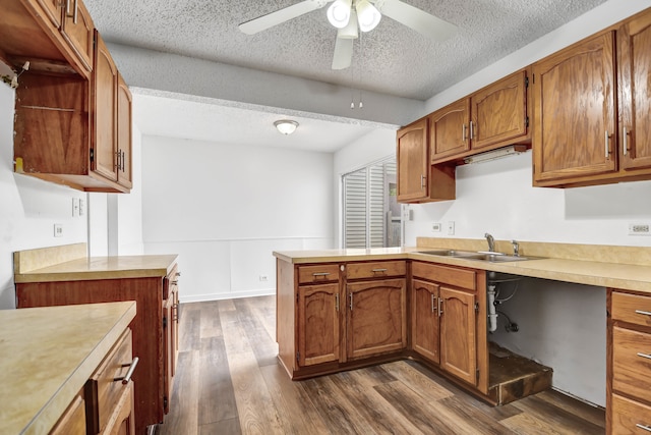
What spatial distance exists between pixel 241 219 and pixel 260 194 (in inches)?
20.5

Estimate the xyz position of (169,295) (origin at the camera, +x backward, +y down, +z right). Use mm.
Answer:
(-1956, 476, -949)

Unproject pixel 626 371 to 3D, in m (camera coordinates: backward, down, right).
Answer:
(-1.32, 0.63, 1.23)

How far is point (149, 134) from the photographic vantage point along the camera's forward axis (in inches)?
181

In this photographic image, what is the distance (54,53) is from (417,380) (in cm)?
280

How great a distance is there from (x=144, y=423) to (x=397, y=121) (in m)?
3.06

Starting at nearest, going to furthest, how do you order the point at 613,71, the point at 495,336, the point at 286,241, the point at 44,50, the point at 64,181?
the point at 44,50 → the point at 613,71 → the point at 64,181 → the point at 495,336 → the point at 286,241

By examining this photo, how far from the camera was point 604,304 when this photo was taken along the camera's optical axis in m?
1.95

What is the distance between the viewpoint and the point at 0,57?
1.31 metres

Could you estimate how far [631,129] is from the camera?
1556 mm

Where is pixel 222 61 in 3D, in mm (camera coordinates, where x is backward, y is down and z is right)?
(-2547, -1231, -817)

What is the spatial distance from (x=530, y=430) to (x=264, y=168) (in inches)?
180

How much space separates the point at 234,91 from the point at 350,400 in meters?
2.45

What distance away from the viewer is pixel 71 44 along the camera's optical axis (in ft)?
4.22

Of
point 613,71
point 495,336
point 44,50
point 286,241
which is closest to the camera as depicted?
point 44,50

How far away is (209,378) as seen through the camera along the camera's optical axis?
2414mm

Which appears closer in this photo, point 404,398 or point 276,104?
point 404,398

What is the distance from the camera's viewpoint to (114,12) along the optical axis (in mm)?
1943

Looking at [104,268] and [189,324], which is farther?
[189,324]

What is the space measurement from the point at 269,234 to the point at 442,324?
3.54m

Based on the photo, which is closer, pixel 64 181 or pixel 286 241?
pixel 64 181

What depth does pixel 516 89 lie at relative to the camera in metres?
2.12

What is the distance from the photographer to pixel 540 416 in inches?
75.3
